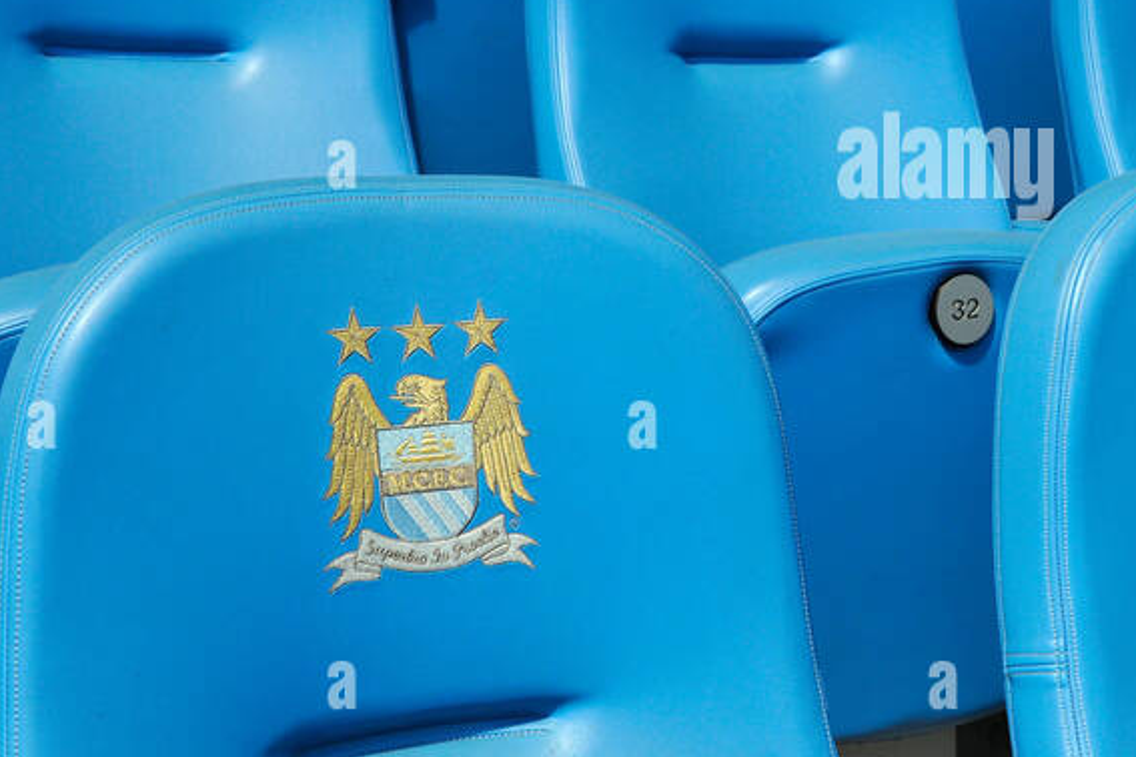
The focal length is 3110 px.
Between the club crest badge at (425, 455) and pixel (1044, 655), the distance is 0.36 m.
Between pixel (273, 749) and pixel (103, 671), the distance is 0.10 m.
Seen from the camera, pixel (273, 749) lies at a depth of 1.52 m.
